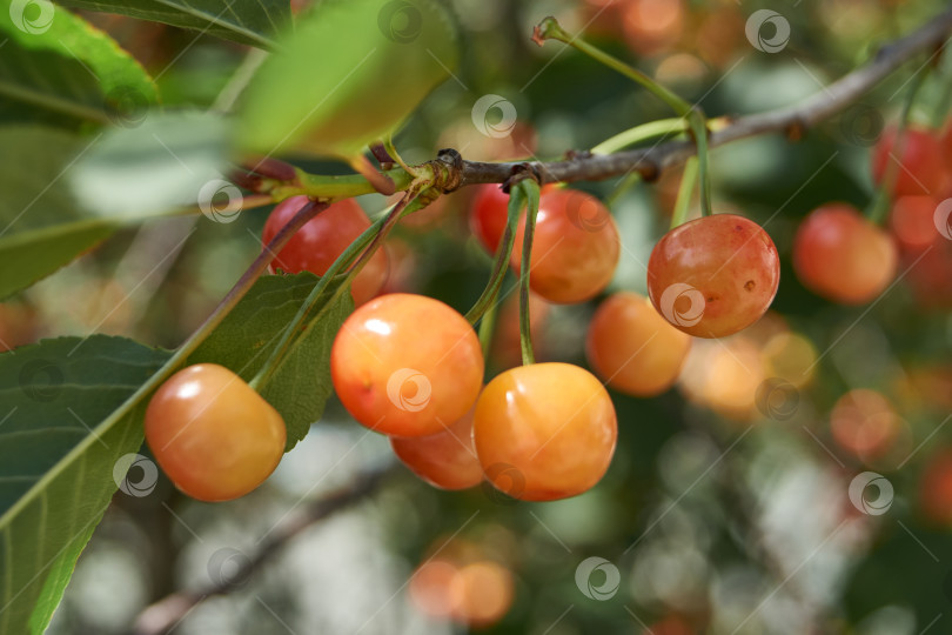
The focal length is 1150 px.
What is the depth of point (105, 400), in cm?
15.4
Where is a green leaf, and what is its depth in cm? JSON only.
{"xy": [261, 339], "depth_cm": 16.6}
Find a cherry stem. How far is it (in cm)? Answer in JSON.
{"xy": [340, 289], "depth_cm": 16.3}
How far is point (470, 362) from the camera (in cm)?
15.4
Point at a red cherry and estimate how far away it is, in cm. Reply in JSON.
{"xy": [714, 275], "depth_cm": 16.2}
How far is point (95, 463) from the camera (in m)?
0.152
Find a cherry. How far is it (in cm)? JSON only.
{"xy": [407, 365], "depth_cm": 15.1}
